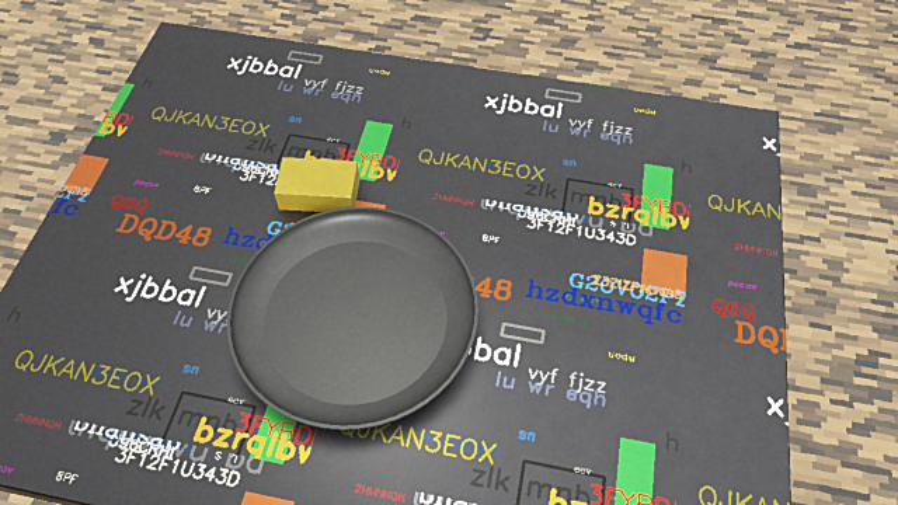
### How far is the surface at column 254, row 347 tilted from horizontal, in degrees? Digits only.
23

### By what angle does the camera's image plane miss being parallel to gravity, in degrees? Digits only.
58

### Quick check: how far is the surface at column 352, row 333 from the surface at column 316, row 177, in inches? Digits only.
8

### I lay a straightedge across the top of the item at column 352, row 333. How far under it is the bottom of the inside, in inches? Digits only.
1

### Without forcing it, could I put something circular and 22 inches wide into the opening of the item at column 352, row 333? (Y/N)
N

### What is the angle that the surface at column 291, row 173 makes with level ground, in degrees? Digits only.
0

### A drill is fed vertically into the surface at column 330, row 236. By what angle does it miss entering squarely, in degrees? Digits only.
23

